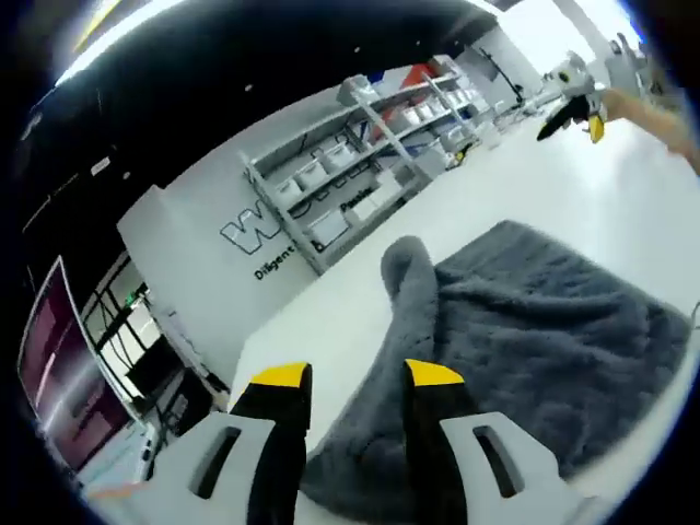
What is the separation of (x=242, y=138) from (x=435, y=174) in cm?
239.8

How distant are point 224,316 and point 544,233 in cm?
268.5

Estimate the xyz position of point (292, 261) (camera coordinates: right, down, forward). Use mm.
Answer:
(-713, 2, 2616)

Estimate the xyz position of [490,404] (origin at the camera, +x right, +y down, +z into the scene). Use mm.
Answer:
(101, 106, 126)

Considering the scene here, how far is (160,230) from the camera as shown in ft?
6.322

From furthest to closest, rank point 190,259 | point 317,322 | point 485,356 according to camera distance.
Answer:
point 190,259 > point 317,322 > point 485,356

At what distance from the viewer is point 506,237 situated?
28.3 centimetres

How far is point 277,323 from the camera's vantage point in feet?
2.634

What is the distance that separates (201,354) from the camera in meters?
1.993

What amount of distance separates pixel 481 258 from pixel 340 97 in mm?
3141

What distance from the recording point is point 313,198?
2711mm

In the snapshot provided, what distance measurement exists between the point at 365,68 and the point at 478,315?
14.224ft

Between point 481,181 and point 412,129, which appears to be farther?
point 412,129

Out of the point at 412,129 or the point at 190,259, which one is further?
the point at 412,129

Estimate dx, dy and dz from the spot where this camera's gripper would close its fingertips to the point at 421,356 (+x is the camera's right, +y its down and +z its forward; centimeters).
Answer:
(6.4, 3.5, 6.8)

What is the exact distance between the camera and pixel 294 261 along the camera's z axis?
2.628 m

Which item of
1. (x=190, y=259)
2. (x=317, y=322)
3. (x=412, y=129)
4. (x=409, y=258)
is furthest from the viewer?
(x=412, y=129)

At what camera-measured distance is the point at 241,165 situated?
2403mm

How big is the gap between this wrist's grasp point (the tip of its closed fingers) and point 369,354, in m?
0.203

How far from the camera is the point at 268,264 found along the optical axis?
2516 mm

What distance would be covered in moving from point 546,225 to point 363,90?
2.977m

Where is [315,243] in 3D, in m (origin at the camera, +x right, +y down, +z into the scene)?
(-0.409, -0.195, 2.420)

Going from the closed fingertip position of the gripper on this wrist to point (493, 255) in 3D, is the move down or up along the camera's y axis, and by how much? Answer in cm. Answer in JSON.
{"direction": "up", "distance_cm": 5.9}

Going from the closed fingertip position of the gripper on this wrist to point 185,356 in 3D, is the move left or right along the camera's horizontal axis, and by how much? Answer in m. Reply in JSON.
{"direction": "left", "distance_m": 1.636}

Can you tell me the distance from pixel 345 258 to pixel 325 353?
0.656 meters

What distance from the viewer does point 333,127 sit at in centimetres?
246.8

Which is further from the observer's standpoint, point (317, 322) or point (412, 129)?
point (412, 129)
